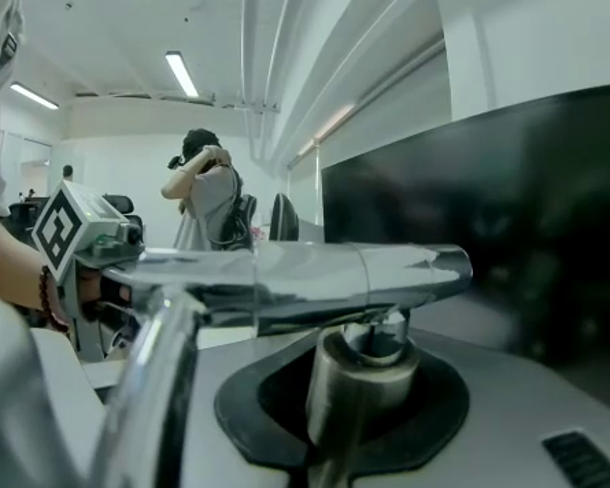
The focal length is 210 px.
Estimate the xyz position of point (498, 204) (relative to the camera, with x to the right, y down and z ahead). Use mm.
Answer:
(161, -28, 125)

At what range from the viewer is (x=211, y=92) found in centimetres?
305.7

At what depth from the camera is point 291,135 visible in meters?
2.239

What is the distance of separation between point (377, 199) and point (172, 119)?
181.59 inches

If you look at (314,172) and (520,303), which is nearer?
(520,303)

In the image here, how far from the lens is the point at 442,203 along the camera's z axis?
7.27 inches

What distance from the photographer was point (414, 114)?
671 millimetres

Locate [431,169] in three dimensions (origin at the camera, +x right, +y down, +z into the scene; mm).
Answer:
(138, -81, 190)

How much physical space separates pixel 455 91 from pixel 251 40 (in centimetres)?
112.8

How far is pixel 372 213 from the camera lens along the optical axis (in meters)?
0.319

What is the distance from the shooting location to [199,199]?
2.647 feet

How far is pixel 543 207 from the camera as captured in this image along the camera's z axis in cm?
8.9

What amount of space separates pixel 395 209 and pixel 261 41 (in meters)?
2.665

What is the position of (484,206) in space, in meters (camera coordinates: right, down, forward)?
(0.158, -0.029, 0.138)

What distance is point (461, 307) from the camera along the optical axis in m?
0.178

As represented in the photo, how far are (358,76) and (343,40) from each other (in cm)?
22.6

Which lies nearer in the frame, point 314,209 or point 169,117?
point 314,209

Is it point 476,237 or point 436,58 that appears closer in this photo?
point 476,237

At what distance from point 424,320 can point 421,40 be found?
953 millimetres

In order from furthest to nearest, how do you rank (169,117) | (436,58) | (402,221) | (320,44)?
(169,117), (320,44), (436,58), (402,221)

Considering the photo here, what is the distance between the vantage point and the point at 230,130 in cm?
357.8

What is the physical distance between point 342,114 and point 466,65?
1.145 m

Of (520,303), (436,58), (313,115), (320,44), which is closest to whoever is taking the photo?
(520,303)
